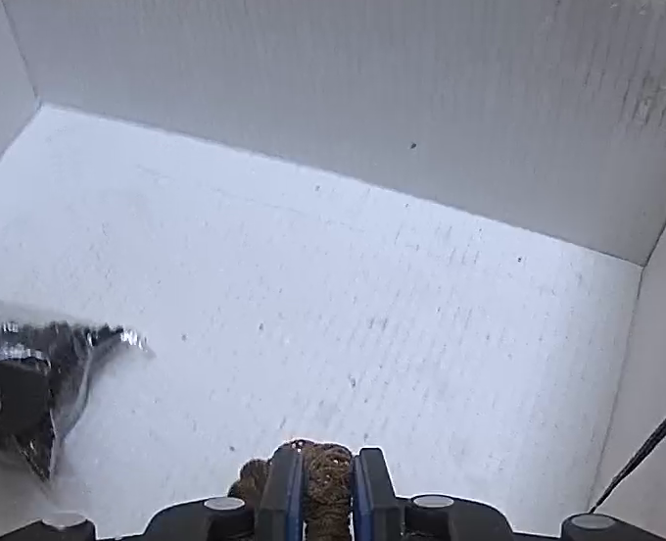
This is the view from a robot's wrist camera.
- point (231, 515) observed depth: 9.6 cm.
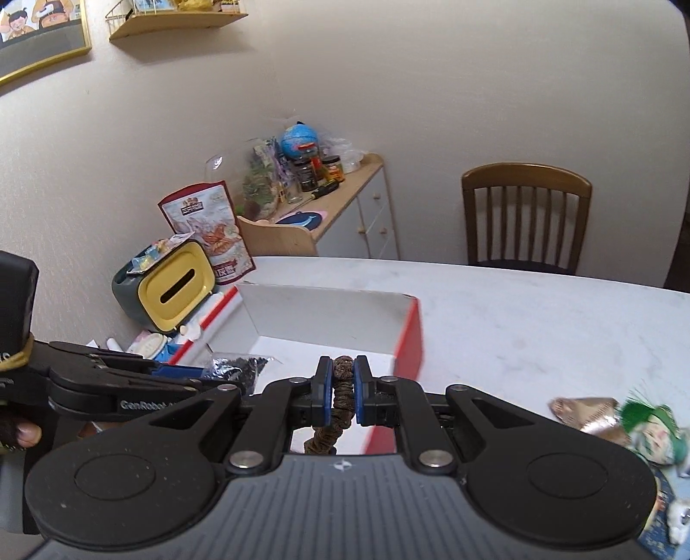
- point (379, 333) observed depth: 42.4 cm.
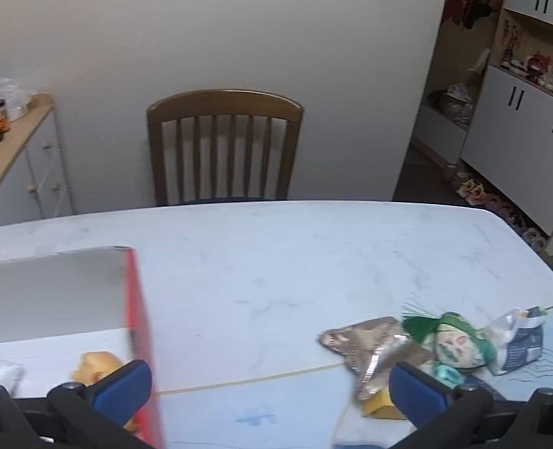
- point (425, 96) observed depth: 290.5 cm.
